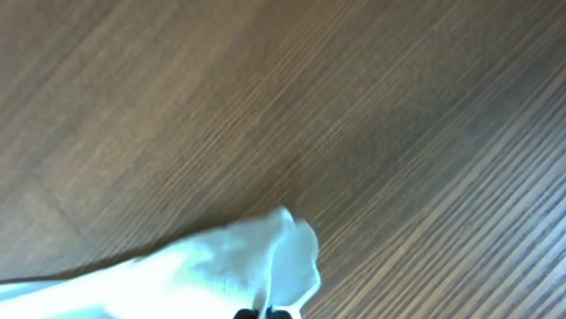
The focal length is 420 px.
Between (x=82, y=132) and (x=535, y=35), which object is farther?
(x=82, y=132)

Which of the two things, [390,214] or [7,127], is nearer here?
[390,214]

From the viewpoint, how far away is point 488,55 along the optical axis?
275 millimetres

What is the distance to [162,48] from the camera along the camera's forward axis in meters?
0.296

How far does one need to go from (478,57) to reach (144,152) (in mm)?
229

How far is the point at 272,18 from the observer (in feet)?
0.953

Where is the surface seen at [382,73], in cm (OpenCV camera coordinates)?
(6.5, -5.6, 28.0)

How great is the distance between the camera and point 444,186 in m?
0.270

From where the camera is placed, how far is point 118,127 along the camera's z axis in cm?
29.3

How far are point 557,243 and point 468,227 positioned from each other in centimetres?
5.2

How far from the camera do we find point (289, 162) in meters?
0.280

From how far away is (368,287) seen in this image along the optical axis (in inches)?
10.55

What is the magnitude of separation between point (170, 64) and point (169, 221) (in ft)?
0.359

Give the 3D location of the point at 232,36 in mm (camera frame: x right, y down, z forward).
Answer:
(-35, -84, 292)

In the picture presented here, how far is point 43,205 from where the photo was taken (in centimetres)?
29.2

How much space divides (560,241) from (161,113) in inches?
10.55

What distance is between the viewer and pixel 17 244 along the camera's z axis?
291 millimetres

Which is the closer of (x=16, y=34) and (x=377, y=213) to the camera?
(x=377, y=213)

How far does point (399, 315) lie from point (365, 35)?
18.2 centimetres

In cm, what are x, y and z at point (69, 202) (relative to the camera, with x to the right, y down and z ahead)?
(-15.3, 3.1, 29.1)

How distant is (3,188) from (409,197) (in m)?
0.287
